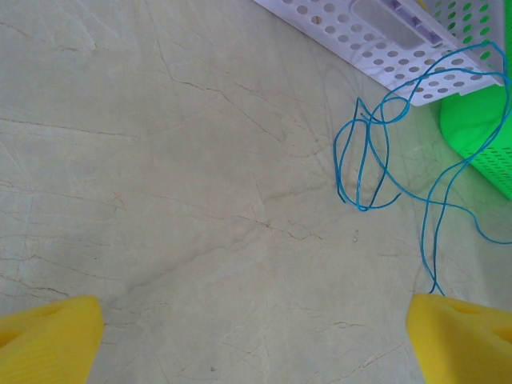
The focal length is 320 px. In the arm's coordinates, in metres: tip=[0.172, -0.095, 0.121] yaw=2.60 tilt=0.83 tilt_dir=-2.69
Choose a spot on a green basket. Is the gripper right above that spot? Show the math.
Green basket: at (470, 116)
Going straight down, the gripper lands at: (158, 287)
Gap right in the image ≈ 0.294 m
Gap up in the image ≈ 0.157 m
Image right, in the arm's axes = (cos(yaw), sin(yaw)) = (cos(2.60), sin(2.60)) = (-0.857, 0.516)
Image up, in the arm's axes = (-sin(yaw), cos(yaw)) = (-0.516, -0.857)
Move = gap right · image right + gap up · image up = 0.294 · (-0.857, 0.516) + 0.157 · (-0.516, -0.857) = (-0.333, 0.017) m
New position = tip + move = (0.172, -0.095) + (-0.333, 0.017) = (-0.161, -0.078) m
Length of the move = √((-0.333)² + 0.017²) = 0.333 m
Lined up (within 0.02 m)? 0.333 ≥ 0.02, so no
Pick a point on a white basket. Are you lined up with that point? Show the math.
White basket: at (392, 39)
Going straight down, the gripper lands at: (158, 287)
Gap right in the image ≈ 0.163 m
Gap up in the image ≈ 0.190 m
Image right, in the arm's axes = (cos(yaw), sin(yaw)) = (cos(2.60), sin(2.60)) = (-0.857, 0.516)
Image up, in the arm's axes = (-sin(yaw), cos(yaw)) = (-0.516, -0.857)
Move = gap right · image right + gap up · image up = 0.163 · (-0.857, 0.516) + 0.190 · (-0.516, -0.857) = (-0.238, -0.079) m
New position = tip + move = (0.172, -0.095) + (-0.238, -0.079) = (-0.066, -0.174) m
Length of the move = √((-0.238)² + (-0.079)²) = 0.251 m
Lined up (within 0.02 m)? 0.251 ≥ 0.02, so no
